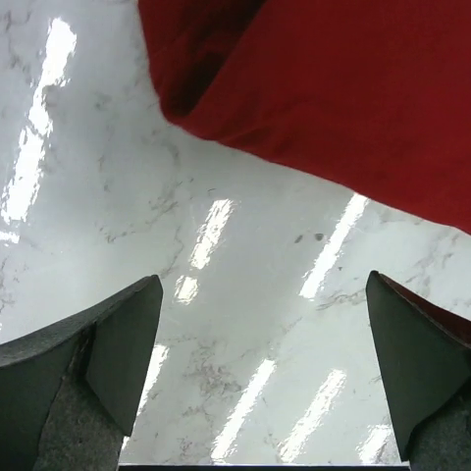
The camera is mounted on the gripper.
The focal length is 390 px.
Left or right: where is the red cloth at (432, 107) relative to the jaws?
right

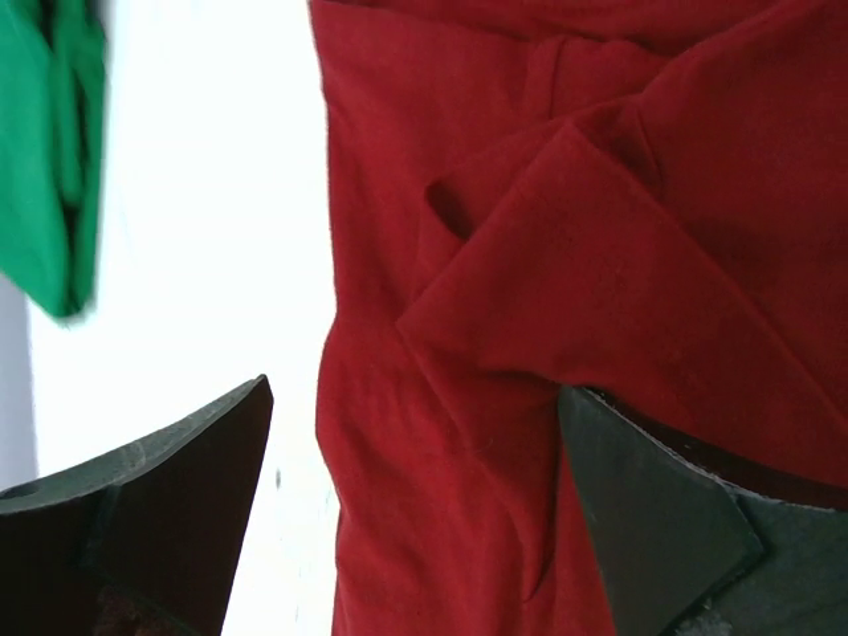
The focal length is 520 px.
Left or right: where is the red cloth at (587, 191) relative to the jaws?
right

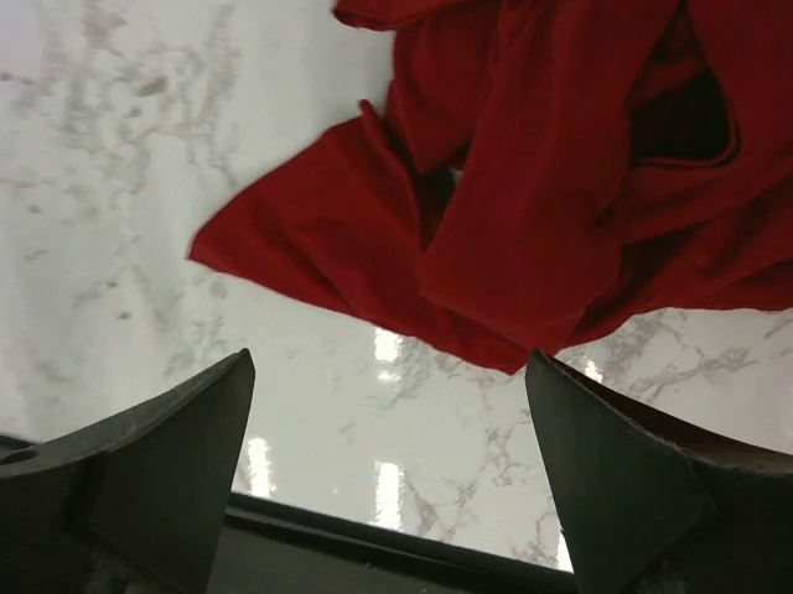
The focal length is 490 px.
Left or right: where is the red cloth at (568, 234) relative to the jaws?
right

